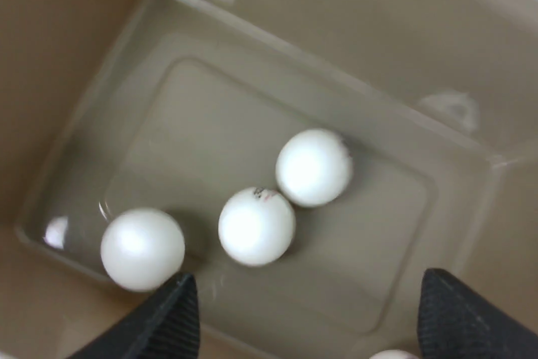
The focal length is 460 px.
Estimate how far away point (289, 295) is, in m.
0.253
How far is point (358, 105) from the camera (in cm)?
26.9
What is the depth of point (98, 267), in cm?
24.1
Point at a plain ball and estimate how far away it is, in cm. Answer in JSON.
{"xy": [142, 242], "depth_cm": 21.3}
